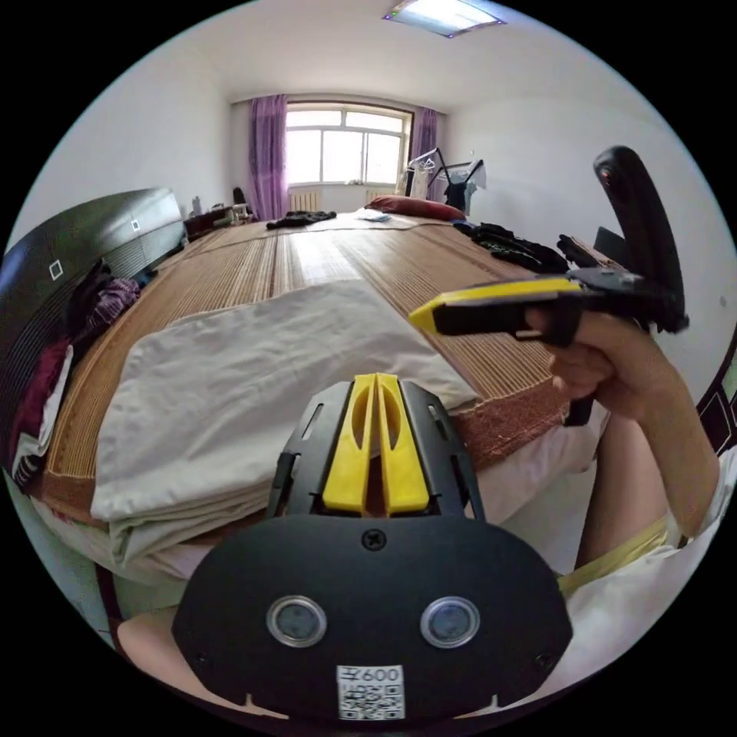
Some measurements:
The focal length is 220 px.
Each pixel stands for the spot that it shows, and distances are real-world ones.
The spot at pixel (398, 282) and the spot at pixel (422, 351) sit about 0.32 metres from each other.
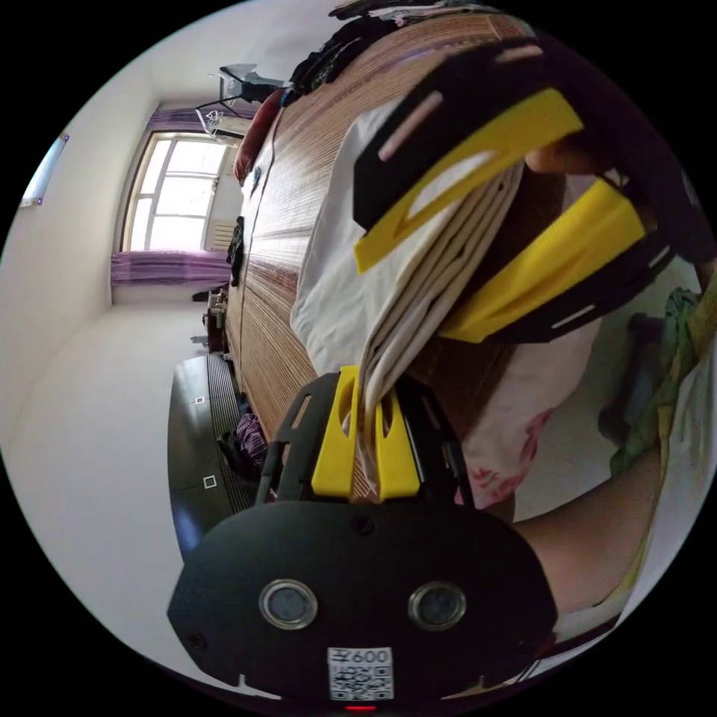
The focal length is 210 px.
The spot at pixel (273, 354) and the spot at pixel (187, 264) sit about 4.33 metres from each other.
